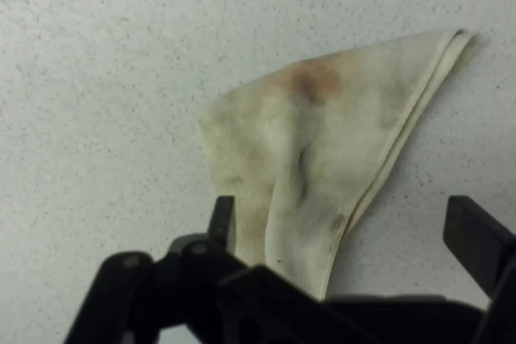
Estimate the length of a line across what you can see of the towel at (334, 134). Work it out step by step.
Actual span ≈ 13.0 cm
Endpoints: (246, 84), (391, 166)
Apparent span = √((391 - 246)² + (166 - 84)²) = 167 px
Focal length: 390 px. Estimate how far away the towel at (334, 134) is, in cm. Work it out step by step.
Distance from the camera = focal length × actual span / apparent span = 390 × 13.0 / 167 = 30.4 cm
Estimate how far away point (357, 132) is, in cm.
29.9
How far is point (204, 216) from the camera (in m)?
0.33
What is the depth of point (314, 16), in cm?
28.4
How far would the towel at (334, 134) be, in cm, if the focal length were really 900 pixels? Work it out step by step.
Distance from the camera = focal length × actual span / apparent span = 900 × 13.0 / 167 = 70.1 cm
